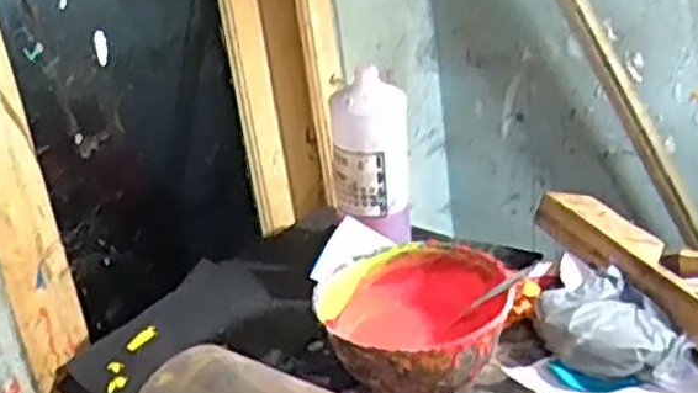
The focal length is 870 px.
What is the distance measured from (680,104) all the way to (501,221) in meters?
0.290

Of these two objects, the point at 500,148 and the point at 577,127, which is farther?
the point at 500,148

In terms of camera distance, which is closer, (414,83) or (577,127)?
(577,127)

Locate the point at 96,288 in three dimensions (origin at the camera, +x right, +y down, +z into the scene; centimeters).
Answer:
(-27.6, 10.1, 96.9)

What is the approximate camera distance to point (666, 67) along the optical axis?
3.466ft

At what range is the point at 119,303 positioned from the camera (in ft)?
3.217

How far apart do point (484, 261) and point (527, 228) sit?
1.346ft

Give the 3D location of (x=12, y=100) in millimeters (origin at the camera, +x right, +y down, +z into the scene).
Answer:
(-326, -94, 850)

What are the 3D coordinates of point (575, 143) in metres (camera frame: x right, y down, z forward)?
(0.298, -0.070, 1.138)

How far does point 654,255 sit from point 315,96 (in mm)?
473

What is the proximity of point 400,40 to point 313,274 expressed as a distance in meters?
0.433

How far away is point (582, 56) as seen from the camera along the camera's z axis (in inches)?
44.25

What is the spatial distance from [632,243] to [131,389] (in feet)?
1.641

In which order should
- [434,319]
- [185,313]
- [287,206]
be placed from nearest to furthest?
[434,319]
[185,313]
[287,206]

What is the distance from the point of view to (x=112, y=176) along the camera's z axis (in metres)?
1.008

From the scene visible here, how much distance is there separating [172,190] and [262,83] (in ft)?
0.577

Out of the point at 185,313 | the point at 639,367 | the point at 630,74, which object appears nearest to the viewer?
the point at 639,367

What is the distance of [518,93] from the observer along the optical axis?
3.987 ft

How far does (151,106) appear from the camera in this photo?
103.0cm

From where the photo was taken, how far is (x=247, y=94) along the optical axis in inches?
43.84

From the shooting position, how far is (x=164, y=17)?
142.5 centimetres

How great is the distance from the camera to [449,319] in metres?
0.813

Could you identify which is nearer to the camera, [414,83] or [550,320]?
[550,320]
